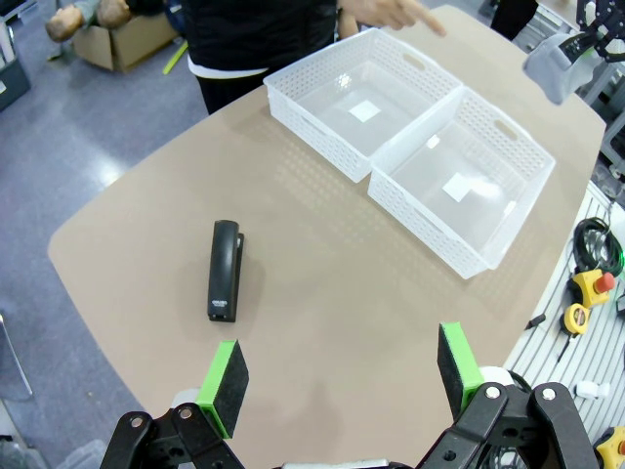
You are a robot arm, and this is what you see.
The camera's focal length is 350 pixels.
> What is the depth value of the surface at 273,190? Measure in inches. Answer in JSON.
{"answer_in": 20}
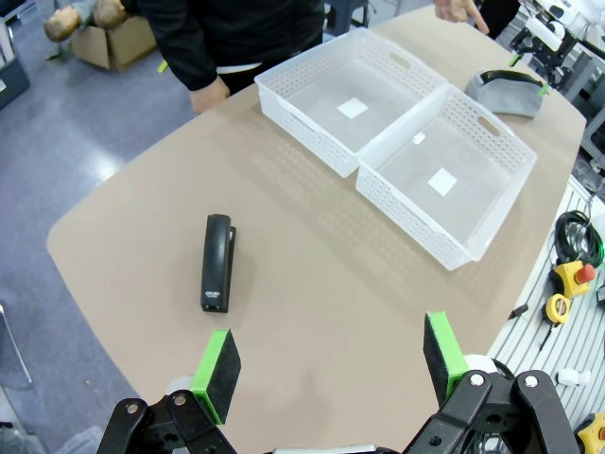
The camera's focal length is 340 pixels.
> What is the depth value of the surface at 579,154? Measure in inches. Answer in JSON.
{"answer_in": 77}
